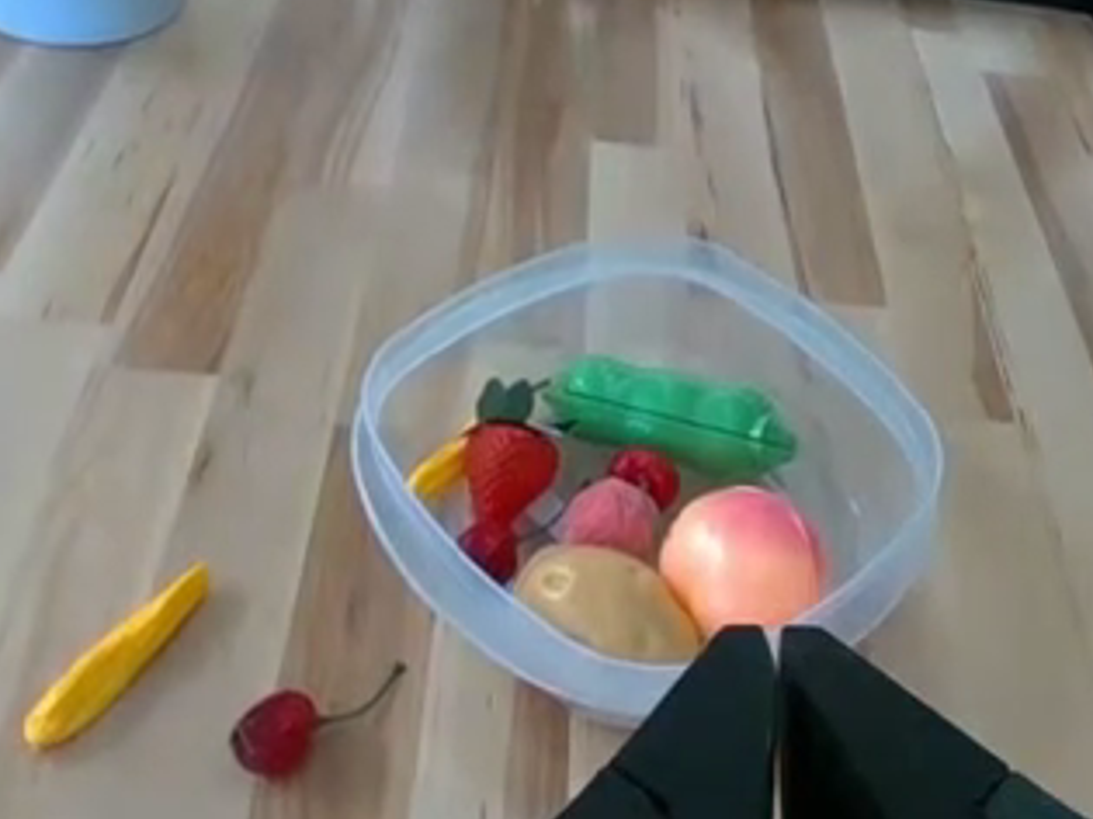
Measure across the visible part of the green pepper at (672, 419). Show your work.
Physical span ≈ 9.1 cm
Opposite edges: (542, 393), (797, 445)
Span in the image = √((797 - 542)² + (445 - 393)²) = 260 px
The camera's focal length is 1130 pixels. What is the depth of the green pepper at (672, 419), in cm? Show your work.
Depth = focal length · physical span / span in the image = 1130 · 9.1 / 260 = 39.5 cm
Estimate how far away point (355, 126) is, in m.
0.513
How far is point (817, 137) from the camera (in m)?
0.567
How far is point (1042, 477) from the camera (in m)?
0.440
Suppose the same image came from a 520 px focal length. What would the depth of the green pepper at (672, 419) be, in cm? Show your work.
Depth = focal length · physical span / span in the image = 520 · 9.1 / 260 = 18.2 cm
